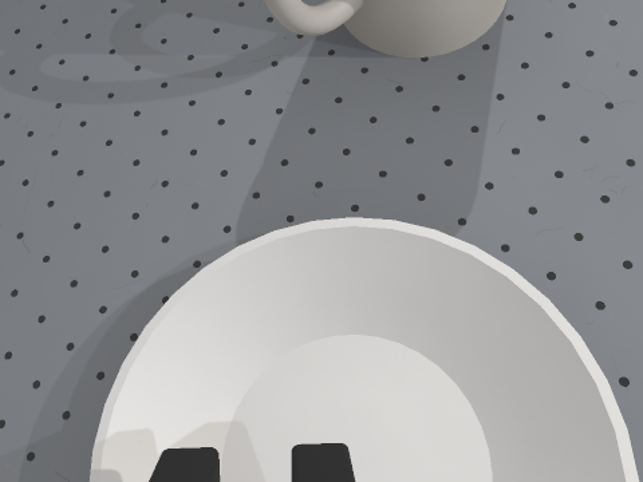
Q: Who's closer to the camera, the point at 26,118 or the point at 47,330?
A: point at 47,330
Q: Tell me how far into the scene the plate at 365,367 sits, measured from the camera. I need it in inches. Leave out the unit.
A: 7.3
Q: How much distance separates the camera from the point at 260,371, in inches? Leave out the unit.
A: 7.4
